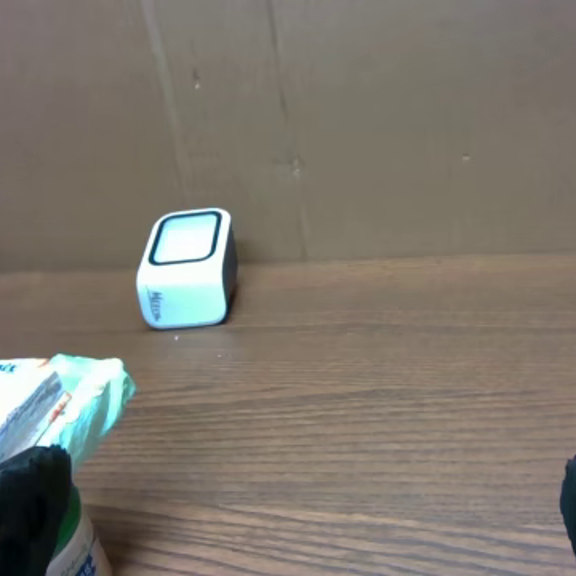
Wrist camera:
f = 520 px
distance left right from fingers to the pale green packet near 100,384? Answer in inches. About 4.3 inches to the left, I think.
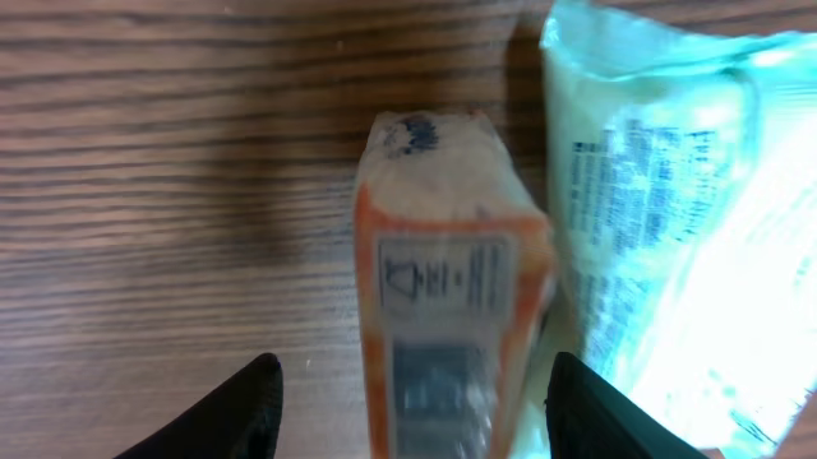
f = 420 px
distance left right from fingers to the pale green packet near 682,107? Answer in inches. About 2.0 inches to the right, I think.
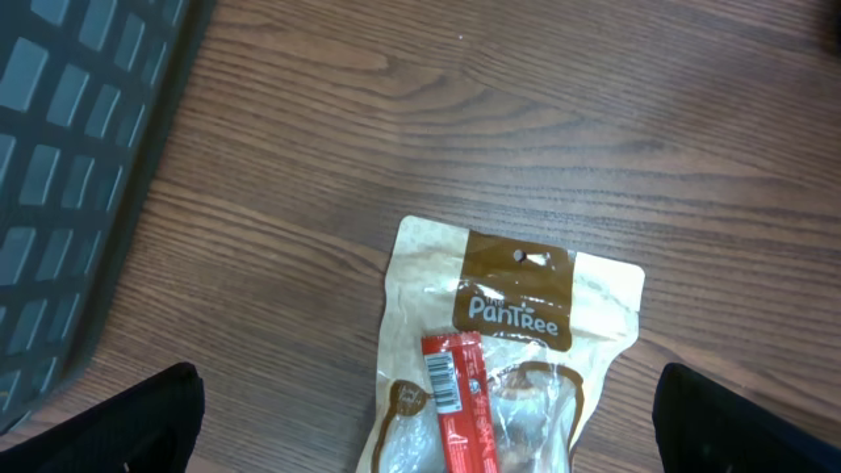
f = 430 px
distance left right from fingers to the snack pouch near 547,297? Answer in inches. About 3.0 inches to the right, I think.
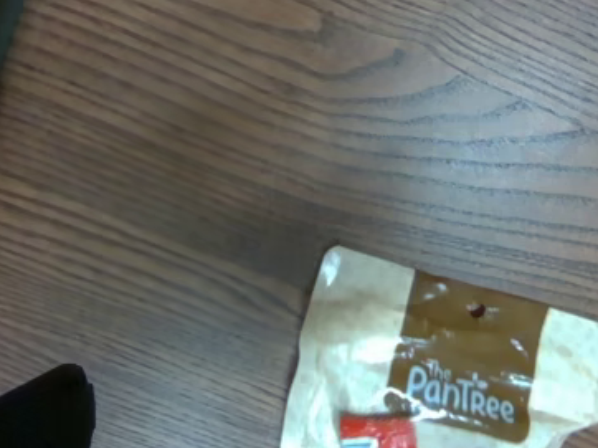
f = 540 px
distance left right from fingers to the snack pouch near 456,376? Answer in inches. About 1.6 inches to the right, I think.
